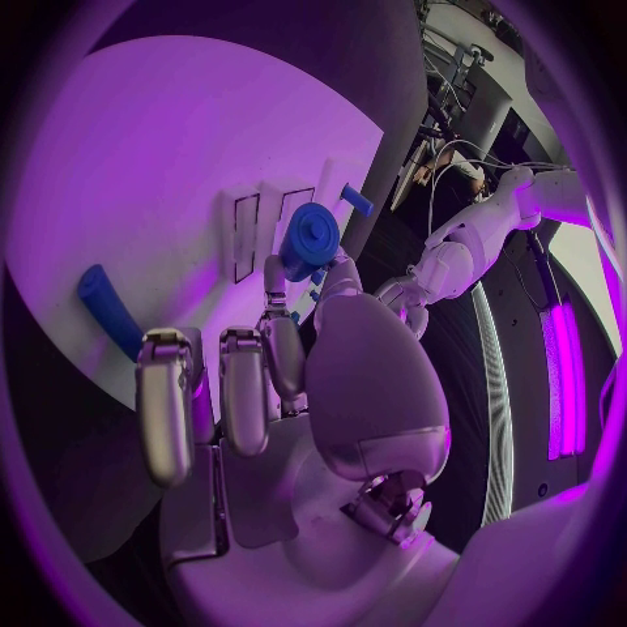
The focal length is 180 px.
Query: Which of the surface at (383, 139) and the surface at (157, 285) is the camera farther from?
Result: The surface at (383, 139)
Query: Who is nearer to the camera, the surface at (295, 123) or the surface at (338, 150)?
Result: The surface at (295, 123)
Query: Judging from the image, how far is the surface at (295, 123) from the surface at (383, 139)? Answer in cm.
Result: Approx. 24.0 centimetres
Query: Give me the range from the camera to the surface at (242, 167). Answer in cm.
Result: Approx. 8.7 centimetres
